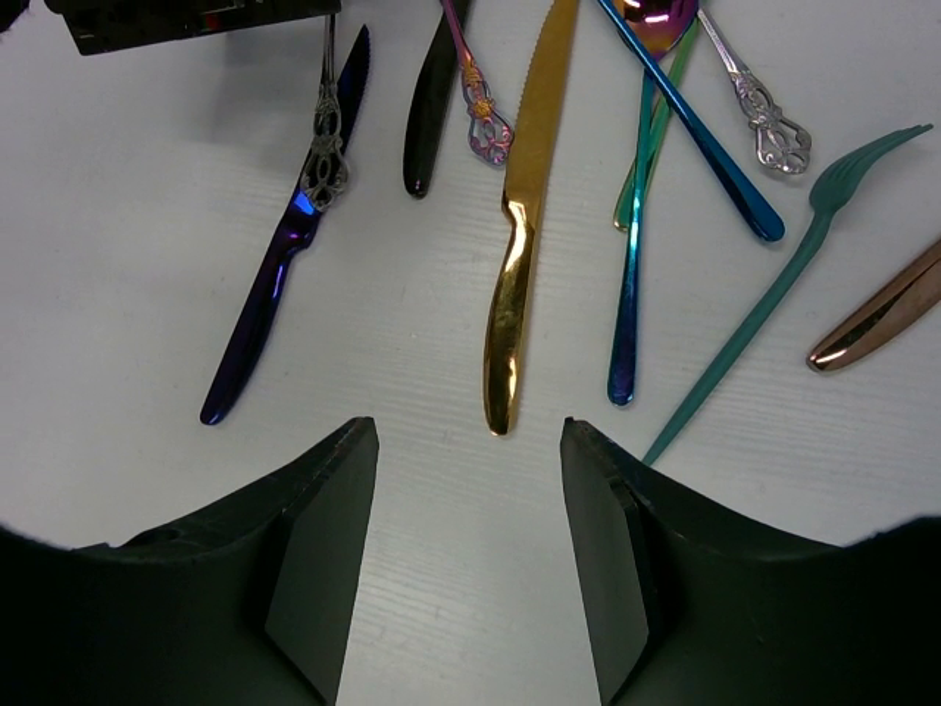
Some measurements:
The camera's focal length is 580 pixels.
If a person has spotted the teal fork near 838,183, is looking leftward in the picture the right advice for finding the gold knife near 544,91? yes
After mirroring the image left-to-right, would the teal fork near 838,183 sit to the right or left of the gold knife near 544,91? left
